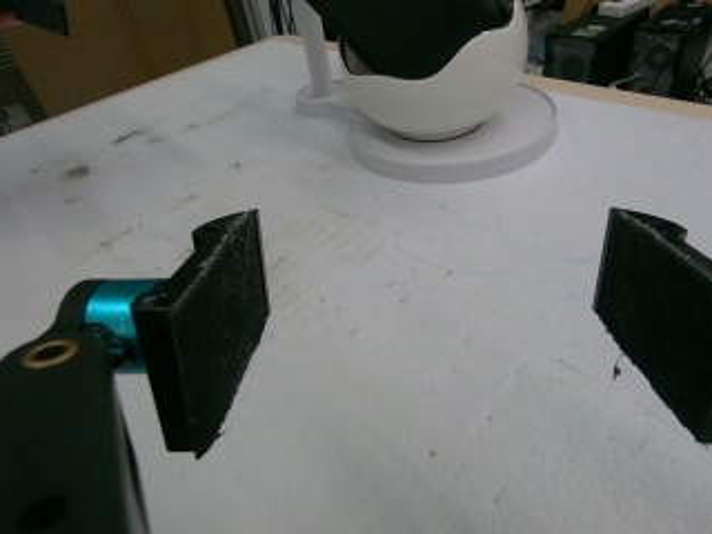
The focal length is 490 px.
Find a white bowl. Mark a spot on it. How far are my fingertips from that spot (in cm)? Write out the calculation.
Where the fingertips would meet: at (431, 294), depth ≈ 11.2 cm
White bowl: at (434, 107), depth ≈ 31.9 cm
Forward = object depth - fingertip depth = 31.9 - 11.2 = 20.7 cm
Right of the fingertips ≈ 1.9 cm
Down from the fingertips ≈ -11.1 cm
Straight-line distance = sqrt(forward^2 + right^2 + down^2) = sqrt(20.7^2 + 1.9^2 + (-11.1)^2) = 23.6 cm
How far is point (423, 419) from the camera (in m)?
0.20
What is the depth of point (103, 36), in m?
1.47
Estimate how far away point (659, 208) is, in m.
0.28
